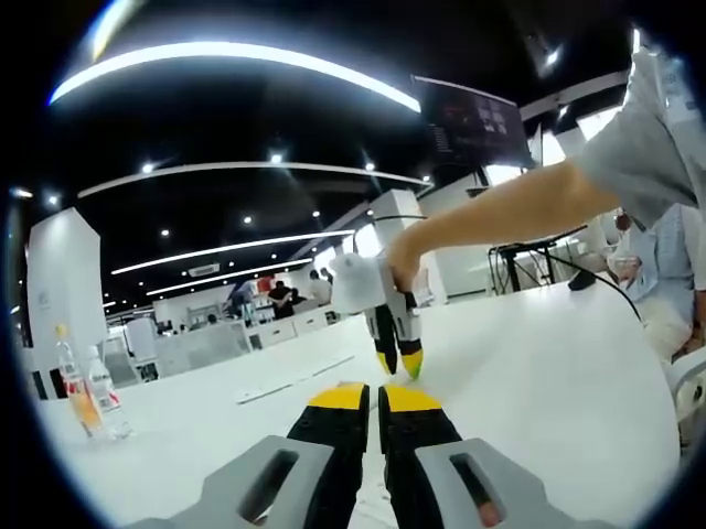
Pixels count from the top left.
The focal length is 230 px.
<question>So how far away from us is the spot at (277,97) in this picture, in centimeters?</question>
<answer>176cm.</answer>
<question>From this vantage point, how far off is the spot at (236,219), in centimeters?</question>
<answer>384cm.</answer>
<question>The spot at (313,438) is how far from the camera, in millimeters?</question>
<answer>62mm.</answer>
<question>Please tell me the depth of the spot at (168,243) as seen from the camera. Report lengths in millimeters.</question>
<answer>3414mm.</answer>
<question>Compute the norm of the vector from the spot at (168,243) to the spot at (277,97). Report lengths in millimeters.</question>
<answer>3701mm.</answer>
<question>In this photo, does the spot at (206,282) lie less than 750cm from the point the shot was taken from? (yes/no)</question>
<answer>Yes.</answer>
